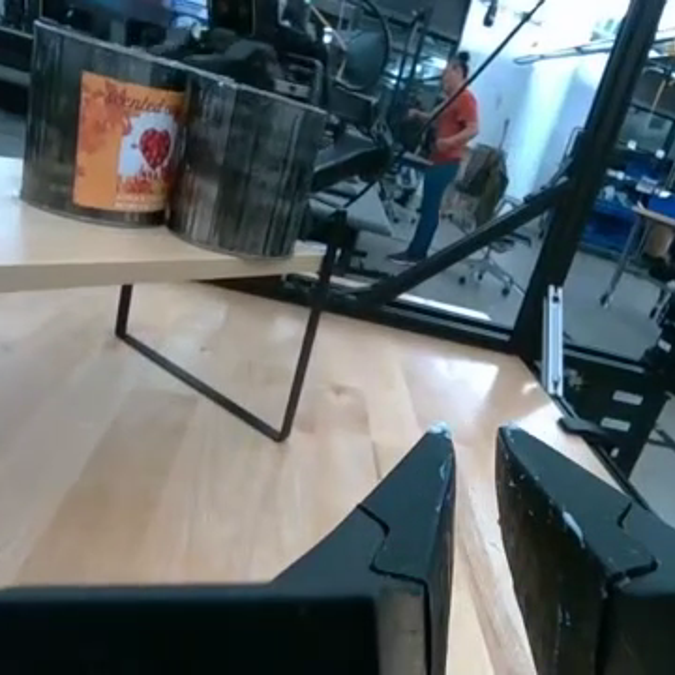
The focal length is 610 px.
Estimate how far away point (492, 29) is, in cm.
432.1
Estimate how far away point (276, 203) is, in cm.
34.1
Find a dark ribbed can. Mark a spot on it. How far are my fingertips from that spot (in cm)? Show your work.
Where the fingertips would meet: pixel (469, 449), depth ≈ 11.0 cm
Dark ribbed can: pixel (105, 90), depth ≈ 29.8 cm
Ahead = object depth − fingertip depth = 29.8 − 11.0 = 18.8 cm
Right of the fingertips ≈ -16.2 cm
Down from the fingertips ≈ -14.4 cm
Total distance = √(ahead² + right² + down²) = √(18.8² + (-16.2)² + (-14.4)²) = 28.7 cm
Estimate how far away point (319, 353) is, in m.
0.64
